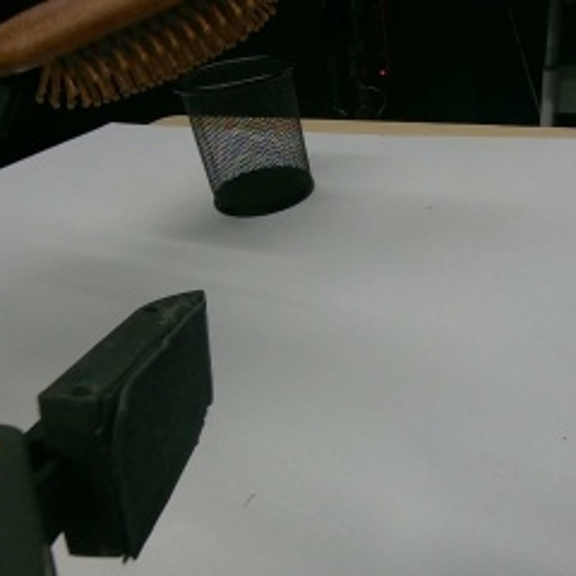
depth at the cup (centimetres): 37
the hairbrush depth (centimetres): 21
physical length of the cup (centimetres): 13
real distance the hairbrush at (x=138, y=42) to the cup at (x=250, y=138) (centimetres): 16
the cup_width (centimetres): 8
